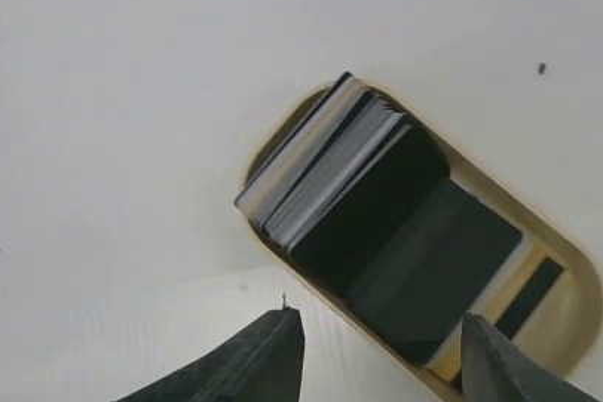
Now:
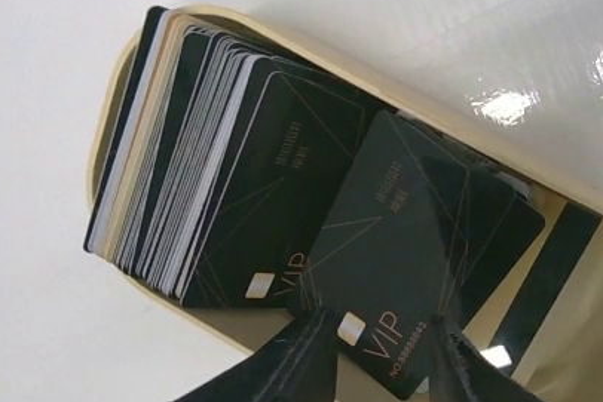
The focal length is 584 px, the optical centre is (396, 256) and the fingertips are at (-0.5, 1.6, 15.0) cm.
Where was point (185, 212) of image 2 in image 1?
[315, 197]
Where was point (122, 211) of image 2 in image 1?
[274, 184]
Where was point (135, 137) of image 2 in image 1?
[303, 140]
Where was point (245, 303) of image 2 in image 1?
[332, 267]
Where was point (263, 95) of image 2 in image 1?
[399, 136]
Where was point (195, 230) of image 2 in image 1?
[316, 210]
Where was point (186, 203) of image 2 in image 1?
[318, 192]
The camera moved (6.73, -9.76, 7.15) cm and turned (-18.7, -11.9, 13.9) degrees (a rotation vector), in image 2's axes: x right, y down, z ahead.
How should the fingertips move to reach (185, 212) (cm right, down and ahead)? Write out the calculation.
Same point in image 1: (315, 197)
Lens distortion: small
With the camera's turn undone = (315, 197) rotated by (18.7, 11.9, -13.9) degrees = (398, 2)
Shift in x = 398 − 185 = 213 px
Pixels from centre = 398 − 396 = 2 px
Depth = (focal length × move right − pixels from centre × move ahead) / shift = (584 × 6.73 − 2 × 7.15) / 213 = (3930.32 − 14.3) / 213 = 3916.02 / 213 = 18.4 cm
Right of the camera = (x − centre x) × depth / focal length = (185 − 396) × 18.4 / 584 = -6.6 cm
Down from the camera = (y − centre y) × depth / focal length = (212 − 256) × 18.4 / 584 = -1.4 cm
From the fingertips = (right, down, depth) − fingertips = (-6.6, -1.4, 18.4) − (-0.5, 1.6, 15.0) = (-6.1, -3.0, 3.4) cm
Between the fingers? no
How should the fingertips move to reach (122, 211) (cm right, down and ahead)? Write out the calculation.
Same point in image 1: (274, 184)
Lens distortion: small
With the camera's turn undone = (274, 184) rotated by (18.7, 11.9, -13.9) degrees = (353, 1)
Shift in x = 353 − 122 = 231 px
Pixels from centre = 353 − 396 = -43 px
Depth = (focal length × move right − pixels from centre × move ahead) / shift = (584 × 6.73 − (-43) × 7.15) / 231 = (3930.32 − (-307.45)) / 231 = 4237.77 / 231 = 18.3 cm
Right of the camera = (x − centre x) × depth / focal length = (122 − 396) × 18.3 / 584 = -8.6 cm
Down from the camera = (y − centre y) × depth / focal length = (211 − 256) × 18.3 / 584 = -1.4 cm
From the fingertips = (right, down, depth) − fingertips = (-8.6, -1.4, 18.3) − (-0.5, 1.6, 15.0) = (-8.1, -3.0, 3.3) cm
Between the fingers? no
